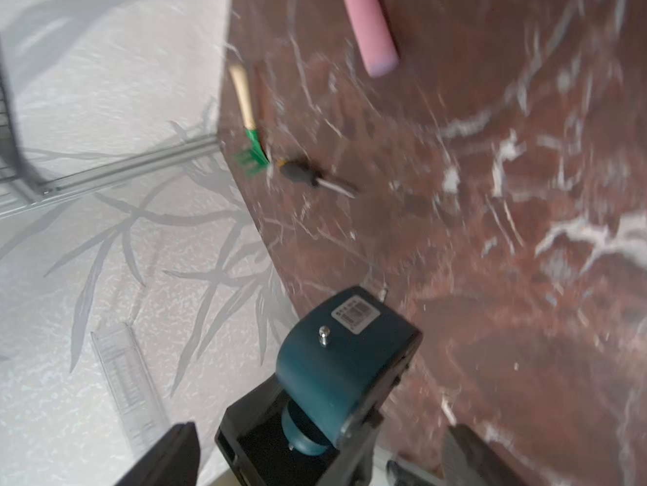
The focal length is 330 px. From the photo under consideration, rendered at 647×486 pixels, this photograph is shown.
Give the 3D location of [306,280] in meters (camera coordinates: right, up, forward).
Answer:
(-0.034, -0.067, 0.623)

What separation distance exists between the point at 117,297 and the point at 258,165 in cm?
42.6

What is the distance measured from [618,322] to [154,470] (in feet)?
0.840

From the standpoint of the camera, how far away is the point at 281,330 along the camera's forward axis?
800mm

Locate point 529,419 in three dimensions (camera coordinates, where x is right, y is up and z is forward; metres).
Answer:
(0.181, -0.145, 0.291)

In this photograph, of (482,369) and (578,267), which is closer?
(578,267)

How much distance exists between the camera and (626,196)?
180mm

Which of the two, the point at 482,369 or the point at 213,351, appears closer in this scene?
the point at 482,369

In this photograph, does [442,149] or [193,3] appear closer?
[442,149]

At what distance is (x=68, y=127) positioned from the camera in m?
0.579

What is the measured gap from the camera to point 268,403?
0.724 ft

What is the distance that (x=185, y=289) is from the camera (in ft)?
2.459

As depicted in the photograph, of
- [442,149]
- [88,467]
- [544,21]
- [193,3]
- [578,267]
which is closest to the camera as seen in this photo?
[544,21]

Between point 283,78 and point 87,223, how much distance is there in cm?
56.6

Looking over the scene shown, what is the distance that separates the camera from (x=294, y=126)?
446mm

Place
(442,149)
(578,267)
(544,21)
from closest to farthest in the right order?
(544,21) < (578,267) < (442,149)

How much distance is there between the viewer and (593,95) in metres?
0.176

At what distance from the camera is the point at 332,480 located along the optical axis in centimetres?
19.2

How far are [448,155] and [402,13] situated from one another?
10.4cm

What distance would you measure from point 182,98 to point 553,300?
686mm

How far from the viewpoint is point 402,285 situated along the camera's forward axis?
0.376 m

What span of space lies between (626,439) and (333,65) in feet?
1.213

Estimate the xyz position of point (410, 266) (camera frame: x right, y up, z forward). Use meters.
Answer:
(0.092, -0.024, 0.352)
